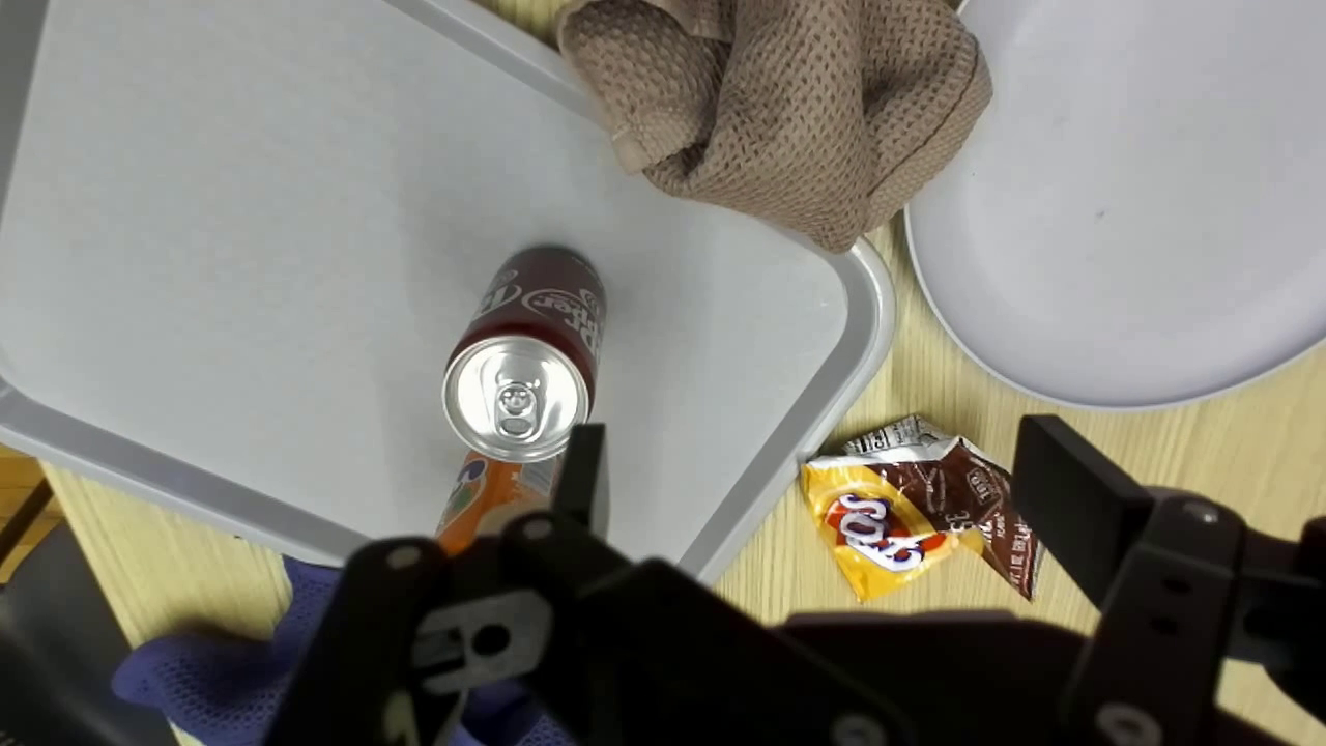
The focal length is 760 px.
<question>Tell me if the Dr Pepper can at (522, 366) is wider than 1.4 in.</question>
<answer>yes</answer>
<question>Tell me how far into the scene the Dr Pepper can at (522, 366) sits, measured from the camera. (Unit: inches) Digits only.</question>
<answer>10.6</answer>
